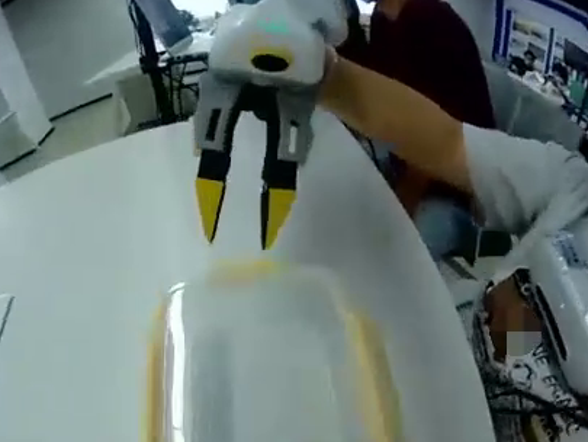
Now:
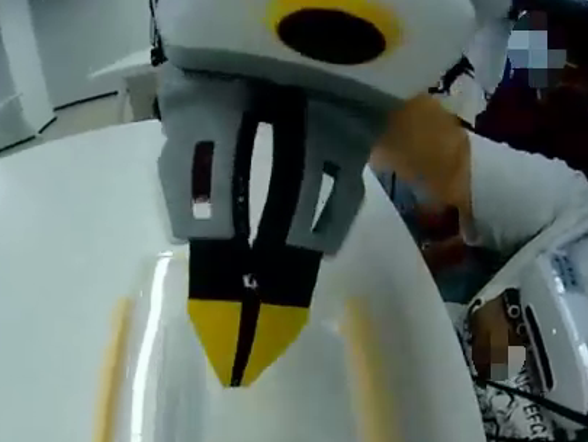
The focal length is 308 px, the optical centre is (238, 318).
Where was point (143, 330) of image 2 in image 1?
[174, 350]
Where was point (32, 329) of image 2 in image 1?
[70, 357]
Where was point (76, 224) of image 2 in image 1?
[95, 249]
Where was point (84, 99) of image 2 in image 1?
[80, 106]
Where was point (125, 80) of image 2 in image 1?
[117, 83]
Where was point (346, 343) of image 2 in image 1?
[361, 345]
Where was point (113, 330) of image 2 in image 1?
[148, 352]
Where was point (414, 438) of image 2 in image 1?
[428, 428]
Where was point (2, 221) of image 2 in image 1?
[20, 251]
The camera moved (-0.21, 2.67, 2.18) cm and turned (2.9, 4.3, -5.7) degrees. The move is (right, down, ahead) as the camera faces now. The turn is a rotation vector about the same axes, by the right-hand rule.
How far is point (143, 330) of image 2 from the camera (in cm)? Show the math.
Match in image 1: (174, 350)
Lens distortion: small
With the camera's turn undone = (174, 350) rotated by (-2.9, -4.3, 5.7) degrees = (145, 359)
Shift in y = 359 - 330 = 29 px
Pixels from centre = 359 - 318 = 41 px
Depth = (focal length * move down - pixels from centre * move ahead) / shift = (308 * 2.67 - 41 * 2.18) / 29 = (822.36 - 89.38) / 29 = 732.98 / 29 = 25.3 cm
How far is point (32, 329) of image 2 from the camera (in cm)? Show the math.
Match in image 1: (70, 357)
Lens distortion: too large to triangulate
Depth by eye ≈ 26.2 cm
